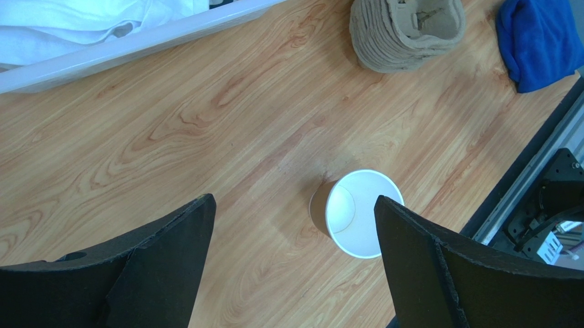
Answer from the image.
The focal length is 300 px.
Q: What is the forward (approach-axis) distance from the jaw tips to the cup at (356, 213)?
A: 4.7 inches from the fingertips.
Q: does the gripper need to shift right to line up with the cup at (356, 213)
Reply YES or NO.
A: YES
